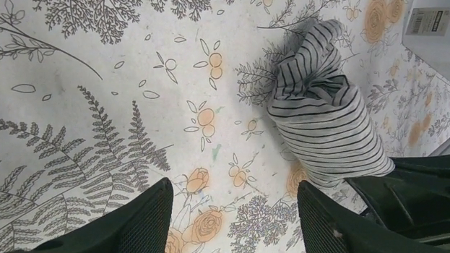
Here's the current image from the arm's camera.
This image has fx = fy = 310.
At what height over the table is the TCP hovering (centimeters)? around 6 centimeters
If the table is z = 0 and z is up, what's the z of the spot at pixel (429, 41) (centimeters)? around 3 centimeters
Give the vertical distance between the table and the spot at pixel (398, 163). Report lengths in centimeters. around 7 centimeters
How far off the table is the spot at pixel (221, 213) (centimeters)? around 0 centimeters
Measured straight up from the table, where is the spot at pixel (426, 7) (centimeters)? around 2 centimeters
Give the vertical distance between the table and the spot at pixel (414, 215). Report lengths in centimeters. around 9 centimeters
